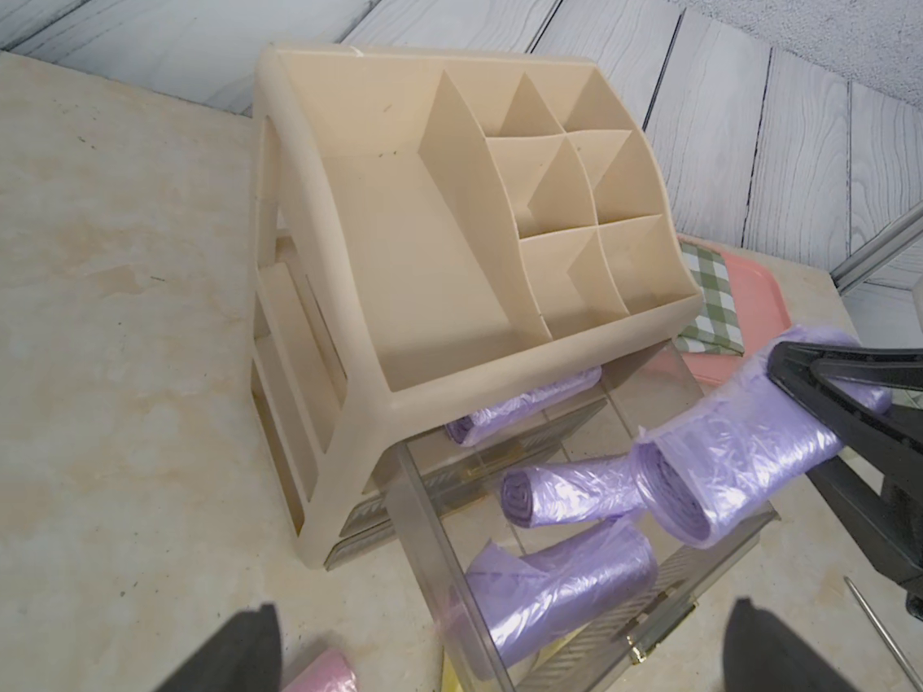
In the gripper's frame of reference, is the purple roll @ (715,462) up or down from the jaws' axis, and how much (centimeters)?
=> 4.7 cm down
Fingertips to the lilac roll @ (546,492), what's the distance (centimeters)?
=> 17.5 cm
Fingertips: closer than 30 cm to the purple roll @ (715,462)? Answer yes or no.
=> yes
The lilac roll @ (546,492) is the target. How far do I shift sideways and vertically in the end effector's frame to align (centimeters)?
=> 2.9 cm to the right; 10.4 cm down
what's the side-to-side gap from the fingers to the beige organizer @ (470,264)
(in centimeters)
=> 0.8 cm to the left
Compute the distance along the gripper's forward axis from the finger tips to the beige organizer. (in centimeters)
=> 20.3 cm
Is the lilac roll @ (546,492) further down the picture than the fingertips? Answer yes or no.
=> no
